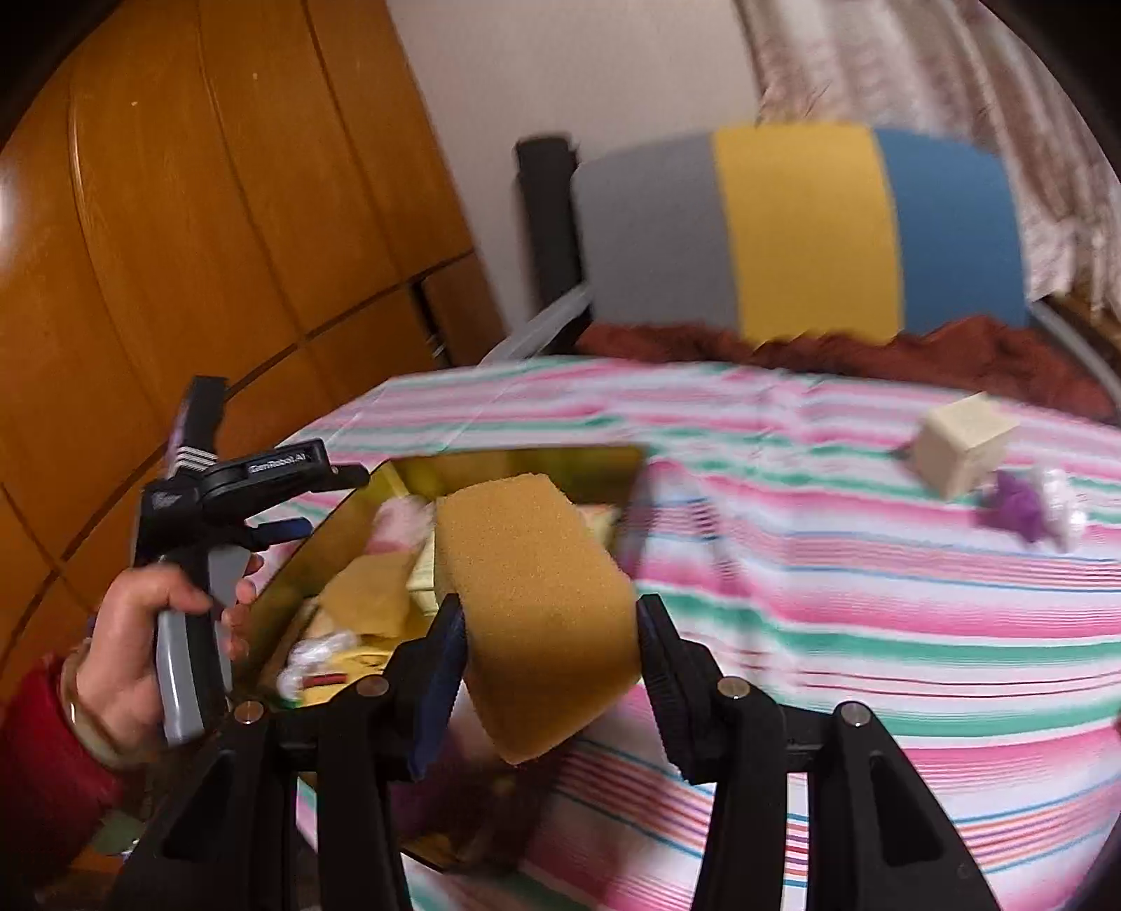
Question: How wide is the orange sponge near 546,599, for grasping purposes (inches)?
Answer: 1.8 inches

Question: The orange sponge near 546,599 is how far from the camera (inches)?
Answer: 4.3 inches

